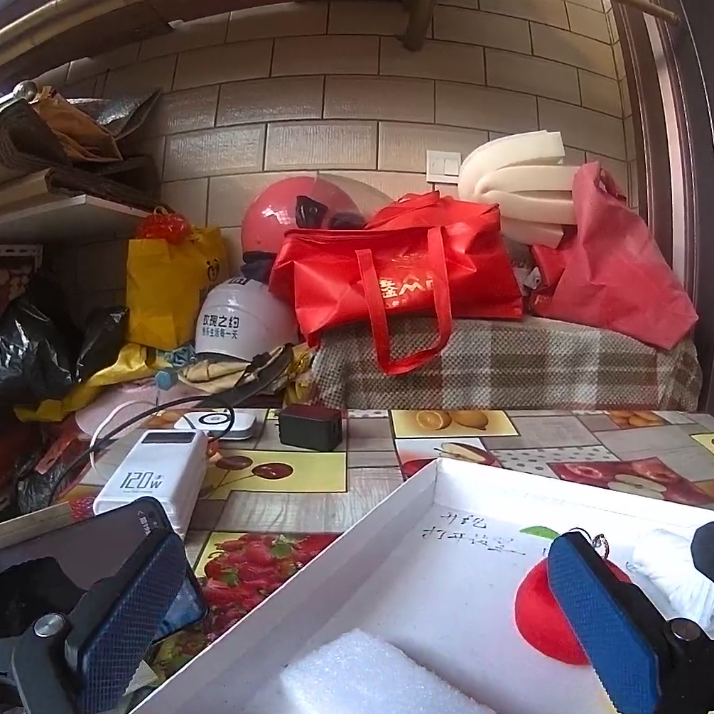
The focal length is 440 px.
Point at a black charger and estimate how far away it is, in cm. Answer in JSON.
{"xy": [310, 426], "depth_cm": 47.9}
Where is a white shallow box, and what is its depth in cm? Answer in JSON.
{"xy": [372, 521], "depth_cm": 26.9}
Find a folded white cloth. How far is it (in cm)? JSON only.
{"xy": [681, 577], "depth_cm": 20.6}
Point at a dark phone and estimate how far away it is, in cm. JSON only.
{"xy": [45, 570], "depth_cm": 15.9}
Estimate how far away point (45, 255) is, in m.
0.83
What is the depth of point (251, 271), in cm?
79.7
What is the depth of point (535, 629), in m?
0.19
